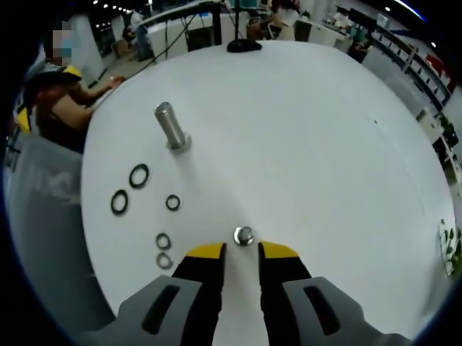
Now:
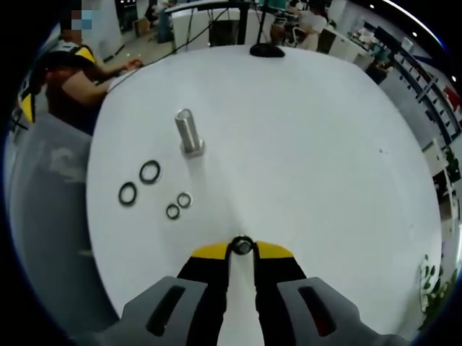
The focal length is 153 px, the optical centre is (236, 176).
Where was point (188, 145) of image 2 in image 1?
[173, 140]
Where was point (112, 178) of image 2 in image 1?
[104, 189]
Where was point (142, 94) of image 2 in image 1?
[127, 104]
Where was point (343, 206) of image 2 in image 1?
[348, 182]
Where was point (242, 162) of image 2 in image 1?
[232, 151]
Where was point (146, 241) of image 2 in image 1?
[142, 248]
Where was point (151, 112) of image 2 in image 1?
[137, 119]
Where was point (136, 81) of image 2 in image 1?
[120, 94]
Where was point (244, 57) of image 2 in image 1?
[222, 55]
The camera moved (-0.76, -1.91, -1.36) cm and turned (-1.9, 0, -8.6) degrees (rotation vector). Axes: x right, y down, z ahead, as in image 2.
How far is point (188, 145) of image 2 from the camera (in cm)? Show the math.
In image 1: (173, 140)
Lens distortion: too large to triangulate
Estimated depth: about 17.9 cm
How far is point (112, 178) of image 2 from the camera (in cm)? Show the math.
In image 1: (104, 189)
Lens distortion: too large to triangulate
Estimated depth: about 17.7 cm
